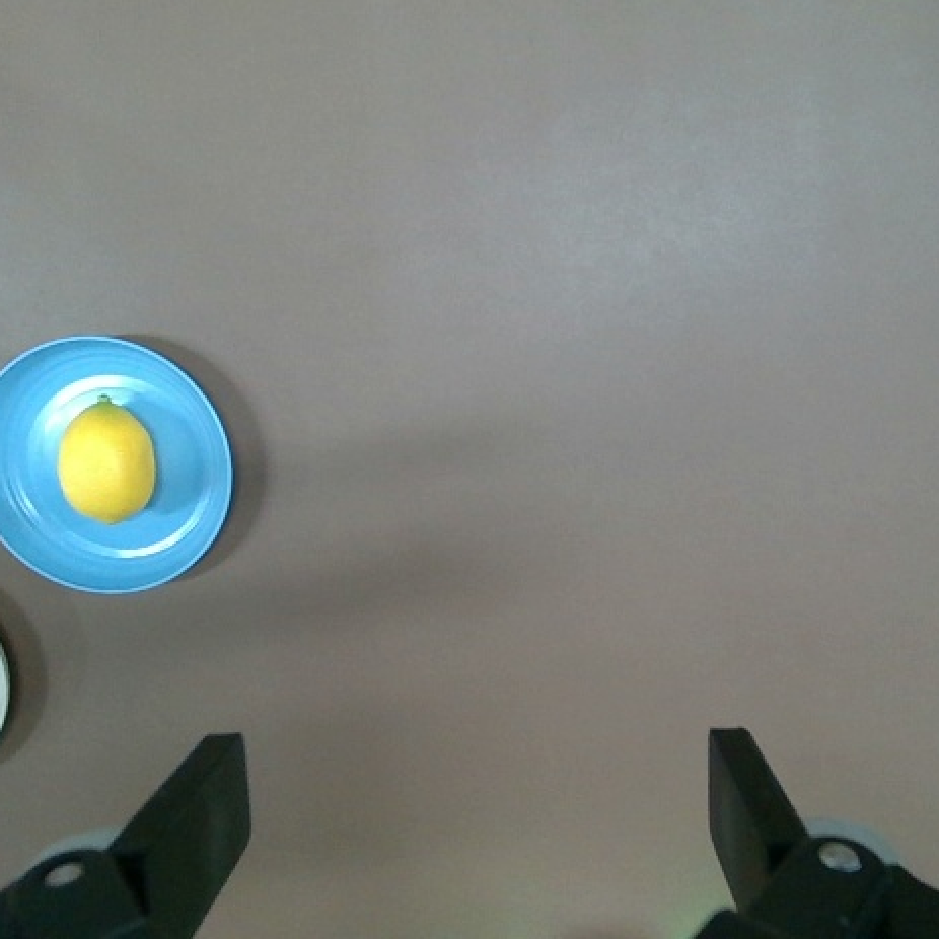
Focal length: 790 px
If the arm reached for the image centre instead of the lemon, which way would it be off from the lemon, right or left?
right

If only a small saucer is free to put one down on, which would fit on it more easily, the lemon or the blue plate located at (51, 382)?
the lemon

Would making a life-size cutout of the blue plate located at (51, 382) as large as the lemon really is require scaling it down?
yes

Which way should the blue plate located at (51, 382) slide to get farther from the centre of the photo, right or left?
left

